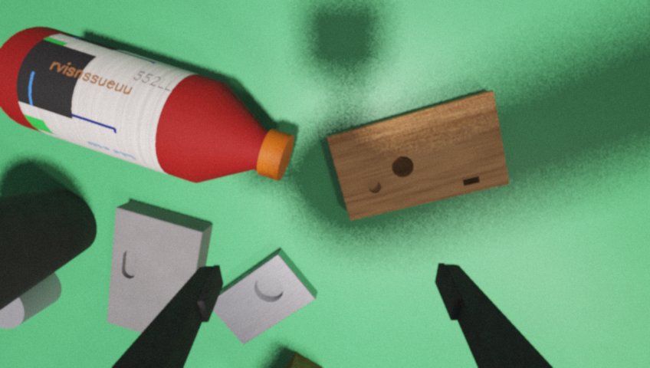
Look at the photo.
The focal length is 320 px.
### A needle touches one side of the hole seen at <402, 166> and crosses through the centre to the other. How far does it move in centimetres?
1.4

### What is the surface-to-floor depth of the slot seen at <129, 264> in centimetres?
0.4

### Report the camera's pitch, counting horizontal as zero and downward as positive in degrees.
75

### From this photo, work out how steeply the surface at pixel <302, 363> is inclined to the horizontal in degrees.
90

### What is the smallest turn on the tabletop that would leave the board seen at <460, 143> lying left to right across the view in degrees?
16

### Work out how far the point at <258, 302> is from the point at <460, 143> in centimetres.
19.0

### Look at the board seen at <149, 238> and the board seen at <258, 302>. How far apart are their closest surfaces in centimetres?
1.0

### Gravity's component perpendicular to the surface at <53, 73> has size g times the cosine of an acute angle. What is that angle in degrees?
21

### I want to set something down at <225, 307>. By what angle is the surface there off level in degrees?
0

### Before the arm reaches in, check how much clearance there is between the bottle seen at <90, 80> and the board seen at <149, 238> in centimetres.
4.6

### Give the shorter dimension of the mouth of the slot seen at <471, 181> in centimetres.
0.4

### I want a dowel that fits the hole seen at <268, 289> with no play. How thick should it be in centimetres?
2.3

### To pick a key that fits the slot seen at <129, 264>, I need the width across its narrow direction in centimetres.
1.1

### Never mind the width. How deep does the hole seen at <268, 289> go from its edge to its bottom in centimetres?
0.7

